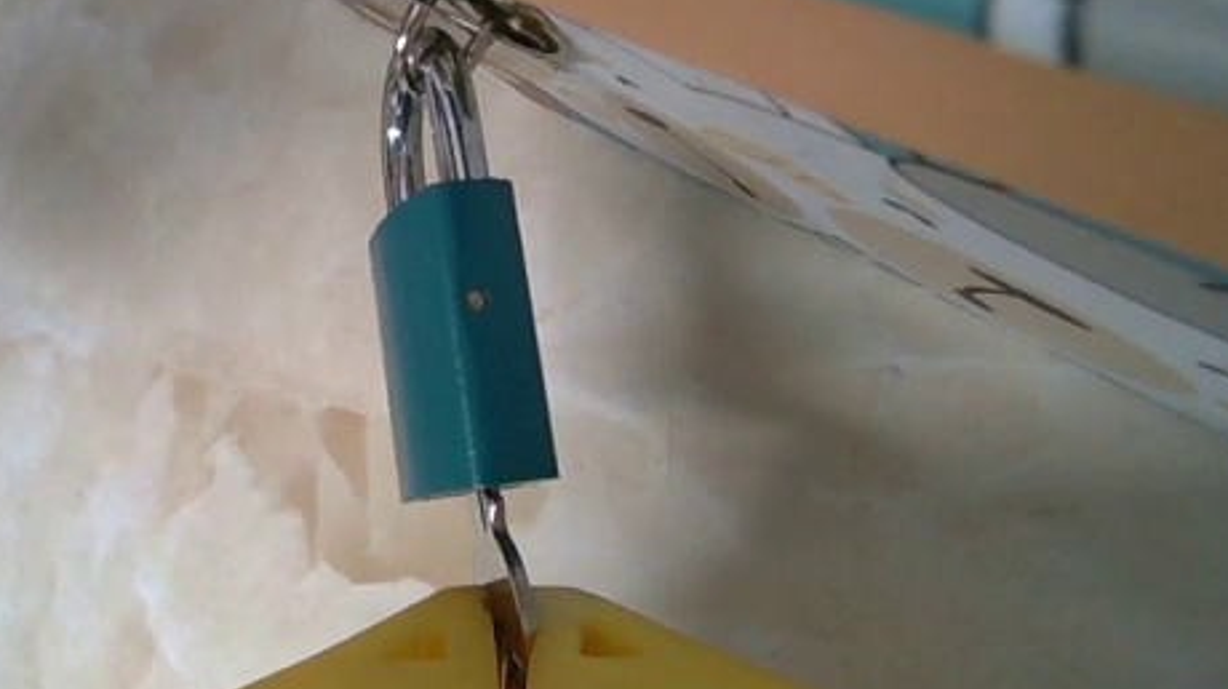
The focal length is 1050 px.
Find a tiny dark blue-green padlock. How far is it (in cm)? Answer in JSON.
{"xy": [460, 353], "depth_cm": 8.2}
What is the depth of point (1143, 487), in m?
0.085
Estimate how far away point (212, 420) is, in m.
0.161
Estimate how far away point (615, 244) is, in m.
0.126
